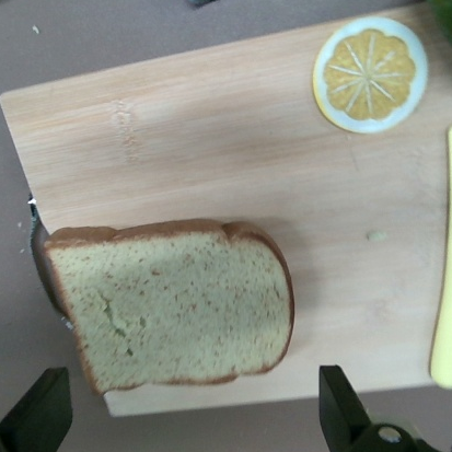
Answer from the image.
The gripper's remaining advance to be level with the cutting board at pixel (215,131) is 9 cm.
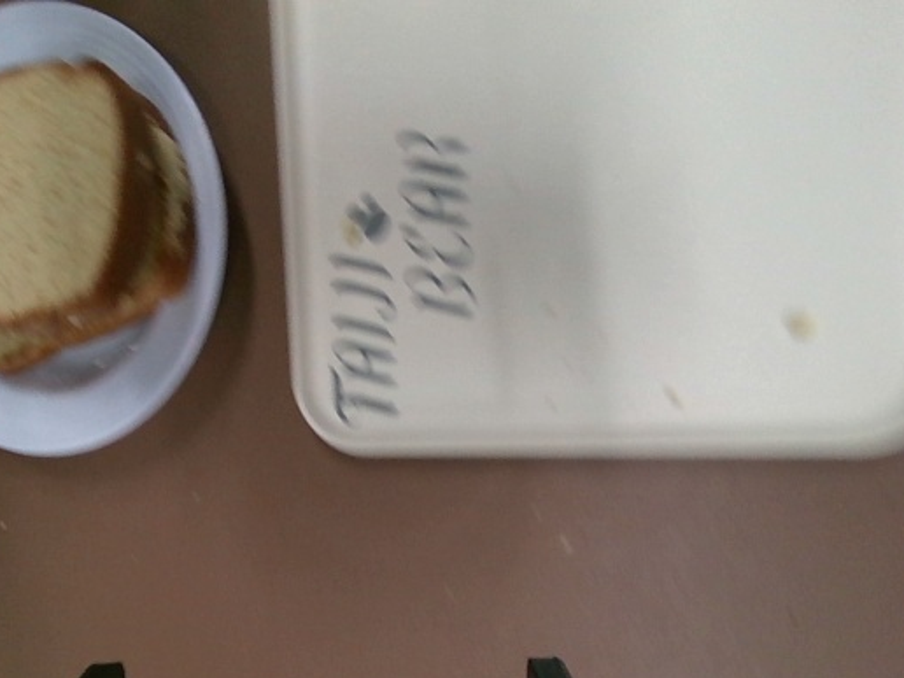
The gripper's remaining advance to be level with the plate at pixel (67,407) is 20 cm.
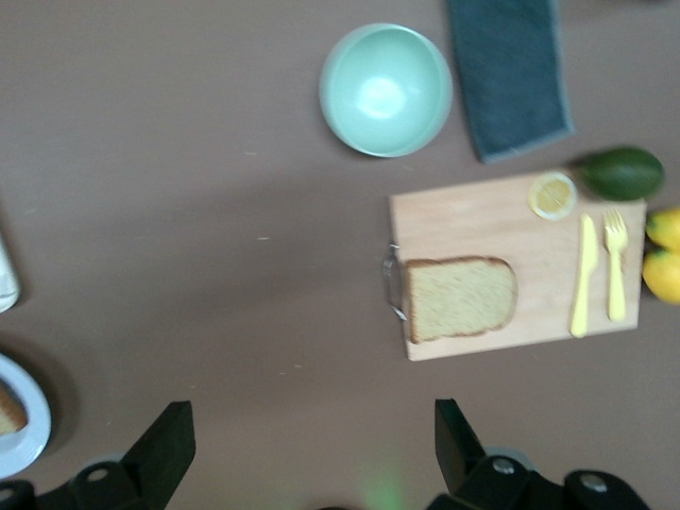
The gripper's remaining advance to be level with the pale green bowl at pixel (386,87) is 34 cm.
